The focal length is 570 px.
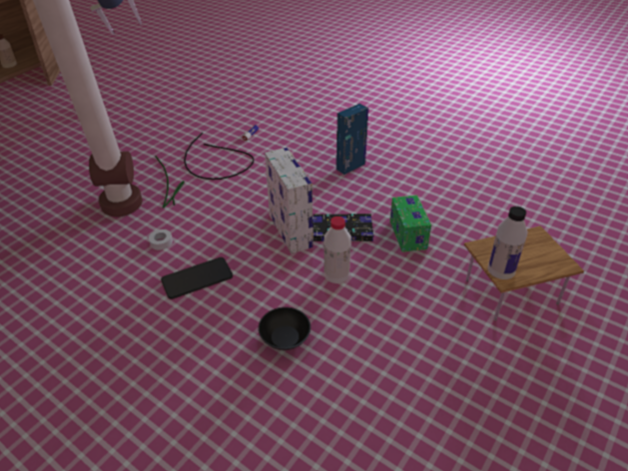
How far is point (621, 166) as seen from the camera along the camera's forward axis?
1.633 m

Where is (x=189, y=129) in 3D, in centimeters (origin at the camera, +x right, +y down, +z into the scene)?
(-40.3, -34.4, 181.1)

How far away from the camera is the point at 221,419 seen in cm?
104.9

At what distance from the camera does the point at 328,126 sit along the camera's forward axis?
1.813m

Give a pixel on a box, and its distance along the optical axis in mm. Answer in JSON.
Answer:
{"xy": [409, 224], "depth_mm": 1334}

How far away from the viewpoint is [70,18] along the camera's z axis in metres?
1.098

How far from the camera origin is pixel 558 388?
110.2cm

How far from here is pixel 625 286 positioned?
4.242ft

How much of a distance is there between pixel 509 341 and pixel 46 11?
1.123 metres

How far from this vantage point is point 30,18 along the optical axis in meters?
1.890

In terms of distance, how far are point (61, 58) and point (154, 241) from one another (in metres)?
0.470

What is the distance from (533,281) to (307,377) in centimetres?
48.3

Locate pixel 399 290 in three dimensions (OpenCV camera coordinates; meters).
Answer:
(0.189, 0.122, 1.285)

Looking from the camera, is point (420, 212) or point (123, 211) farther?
point (123, 211)

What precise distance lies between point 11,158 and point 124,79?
0.568 m

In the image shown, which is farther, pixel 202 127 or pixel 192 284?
pixel 202 127

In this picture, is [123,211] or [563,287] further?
[123,211]

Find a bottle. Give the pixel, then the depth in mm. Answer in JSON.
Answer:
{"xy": [336, 251], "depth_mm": 1238}

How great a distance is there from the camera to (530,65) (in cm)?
211.3
